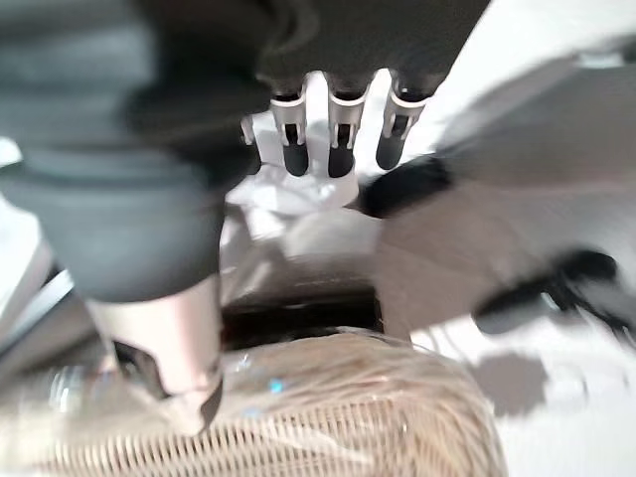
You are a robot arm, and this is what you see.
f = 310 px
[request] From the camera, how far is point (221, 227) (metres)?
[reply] 0.072 m
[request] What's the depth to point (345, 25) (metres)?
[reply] 0.060 m
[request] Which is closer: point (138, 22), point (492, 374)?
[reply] point (138, 22)
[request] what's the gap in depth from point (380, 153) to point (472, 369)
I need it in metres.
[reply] 0.379 m
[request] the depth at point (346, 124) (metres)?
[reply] 0.152 m
